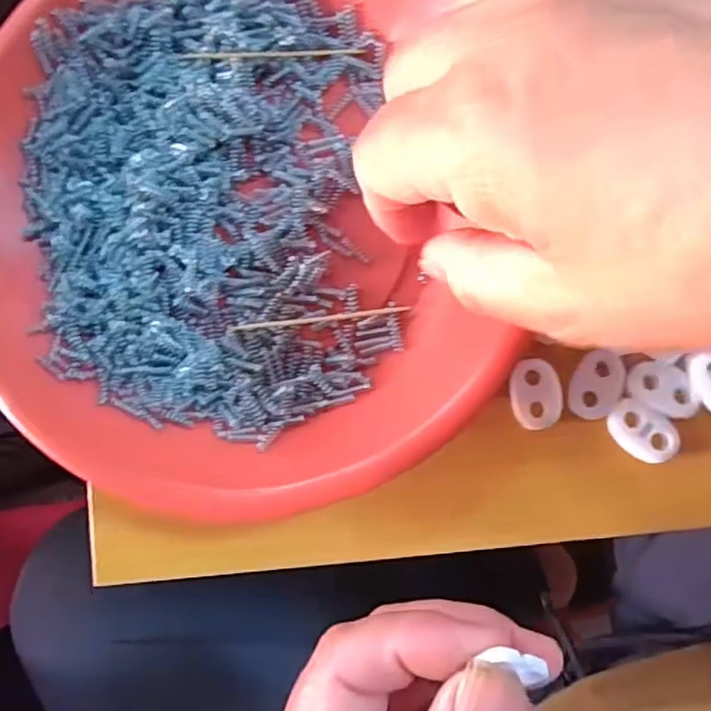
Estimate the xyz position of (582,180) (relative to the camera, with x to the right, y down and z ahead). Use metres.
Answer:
(0.037, -0.028, 0.101)

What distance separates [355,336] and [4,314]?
4.47 inches

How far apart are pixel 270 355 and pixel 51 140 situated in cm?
10.5

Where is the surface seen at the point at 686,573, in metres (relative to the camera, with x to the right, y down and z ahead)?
(0.156, 0.103, 0.293)

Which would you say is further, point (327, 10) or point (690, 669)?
point (690, 669)

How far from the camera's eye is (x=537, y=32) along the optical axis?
0.11 metres

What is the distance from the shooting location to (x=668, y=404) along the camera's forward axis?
19.2 cm

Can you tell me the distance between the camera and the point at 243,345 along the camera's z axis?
8.05 inches

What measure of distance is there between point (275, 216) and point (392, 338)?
58mm

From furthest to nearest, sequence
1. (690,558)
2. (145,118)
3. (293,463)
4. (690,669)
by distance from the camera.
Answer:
(690,558)
(690,669)
(145,118)
(293,463)

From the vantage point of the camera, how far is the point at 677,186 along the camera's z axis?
94mm

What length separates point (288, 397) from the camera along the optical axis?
199 mm

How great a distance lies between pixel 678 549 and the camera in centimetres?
29.6

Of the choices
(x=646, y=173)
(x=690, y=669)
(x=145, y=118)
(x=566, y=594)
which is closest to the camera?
(x=646, y=173)

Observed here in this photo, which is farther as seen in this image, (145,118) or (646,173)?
(145,118)

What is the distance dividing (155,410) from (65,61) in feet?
0.40

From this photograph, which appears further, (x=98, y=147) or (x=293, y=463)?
(x=98, y=147)

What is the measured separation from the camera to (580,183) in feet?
0.33

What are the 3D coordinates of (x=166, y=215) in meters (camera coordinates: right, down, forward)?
(-0.064, -0.047, 0.209)

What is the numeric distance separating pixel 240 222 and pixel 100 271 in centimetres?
5.0

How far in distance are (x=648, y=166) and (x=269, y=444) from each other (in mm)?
133

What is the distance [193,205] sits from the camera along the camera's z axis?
0.21 metres

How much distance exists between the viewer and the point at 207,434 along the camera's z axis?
19.8 cm
